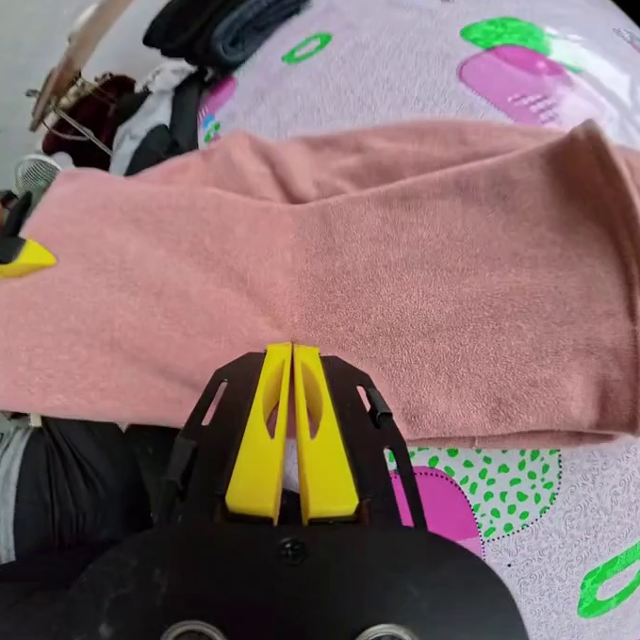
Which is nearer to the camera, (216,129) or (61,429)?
(61,429)

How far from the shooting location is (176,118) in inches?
14.39

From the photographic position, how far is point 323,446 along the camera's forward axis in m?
0.07

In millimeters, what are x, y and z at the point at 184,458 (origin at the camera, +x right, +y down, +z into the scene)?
(-38, 38, 61)

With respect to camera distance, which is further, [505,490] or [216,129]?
[216,129]

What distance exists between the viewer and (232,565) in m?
0.04

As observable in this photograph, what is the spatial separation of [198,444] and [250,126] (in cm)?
40.5

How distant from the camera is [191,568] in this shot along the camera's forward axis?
0.03 meters

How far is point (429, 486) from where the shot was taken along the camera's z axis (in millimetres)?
157

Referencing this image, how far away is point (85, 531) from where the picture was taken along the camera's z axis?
171mm

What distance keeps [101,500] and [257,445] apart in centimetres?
36.1

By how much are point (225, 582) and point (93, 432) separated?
378 millimetres

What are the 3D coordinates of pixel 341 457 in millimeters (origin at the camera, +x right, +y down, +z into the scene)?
(7, 39, 69)

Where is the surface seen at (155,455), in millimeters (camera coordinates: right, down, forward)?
(-160, 131, 205)

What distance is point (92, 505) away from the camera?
0.661 ft

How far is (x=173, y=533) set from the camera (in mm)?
38

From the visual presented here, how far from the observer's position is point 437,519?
5.84 inches

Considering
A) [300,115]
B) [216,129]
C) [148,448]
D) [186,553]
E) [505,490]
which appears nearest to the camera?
[186,553]

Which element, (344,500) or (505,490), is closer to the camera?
(344,500)

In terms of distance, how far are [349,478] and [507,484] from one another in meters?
0.15

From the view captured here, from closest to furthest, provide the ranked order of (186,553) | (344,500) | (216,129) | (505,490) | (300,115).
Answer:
(186,553)
(344,500)
(505,490)
(300,115)
(216,129)

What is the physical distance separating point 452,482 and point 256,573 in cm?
16.9

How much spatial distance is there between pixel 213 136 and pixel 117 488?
562 millimetres
